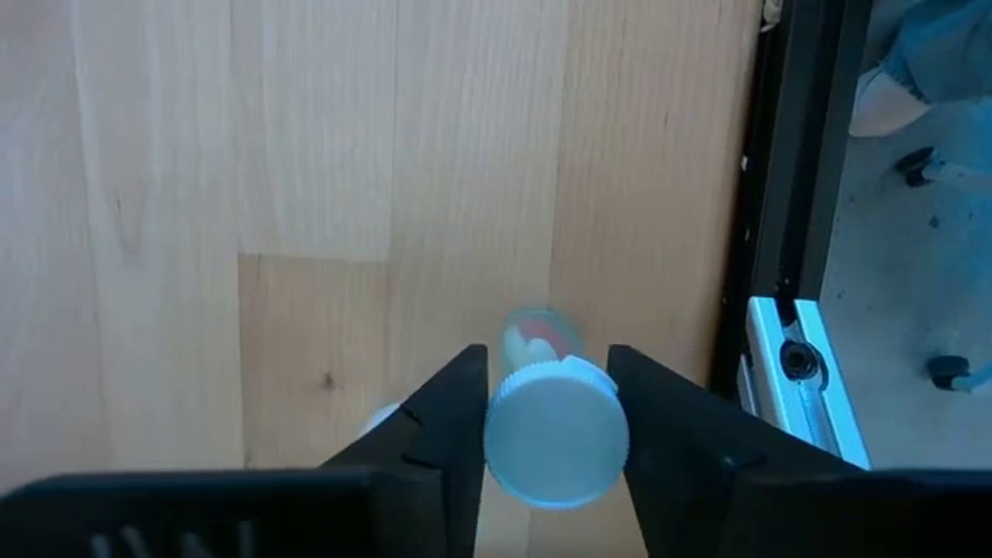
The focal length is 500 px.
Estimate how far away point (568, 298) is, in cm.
15.1
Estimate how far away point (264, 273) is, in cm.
15.5
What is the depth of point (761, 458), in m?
0.061
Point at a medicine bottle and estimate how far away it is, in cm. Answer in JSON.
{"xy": [558, 434], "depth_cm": 8.6}
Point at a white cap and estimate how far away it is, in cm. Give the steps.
Pixel: (499, 439)
Endpoints: (543, 361), (568, 506)
Apparent size = √((568 - 543)² + (506 - 361)²) = 147 px
True size ≈ 2.6 cm
Depth = focal length × true size / apparent size = 500 × 2.6 / 147 = 8.8 cm
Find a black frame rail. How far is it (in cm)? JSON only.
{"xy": [783, 186], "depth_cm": 14.1}
